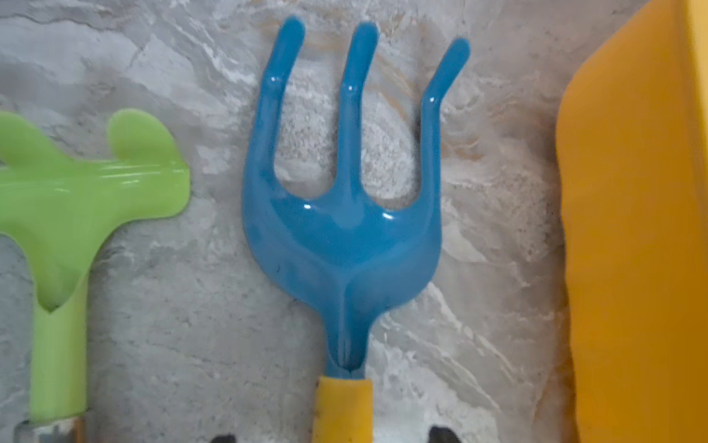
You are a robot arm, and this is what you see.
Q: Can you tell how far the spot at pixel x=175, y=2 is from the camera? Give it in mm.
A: Roughly 145 mm.
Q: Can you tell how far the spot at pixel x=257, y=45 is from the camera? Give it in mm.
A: Roughly 149 mm.
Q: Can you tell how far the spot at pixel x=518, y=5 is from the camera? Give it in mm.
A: Roughly 178 mm.
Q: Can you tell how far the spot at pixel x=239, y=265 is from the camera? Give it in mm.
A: Roughly 134 mm.
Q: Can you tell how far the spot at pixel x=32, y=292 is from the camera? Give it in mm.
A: Roughly 119 mm.
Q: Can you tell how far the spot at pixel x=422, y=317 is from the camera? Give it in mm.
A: Roughly 144 mm.
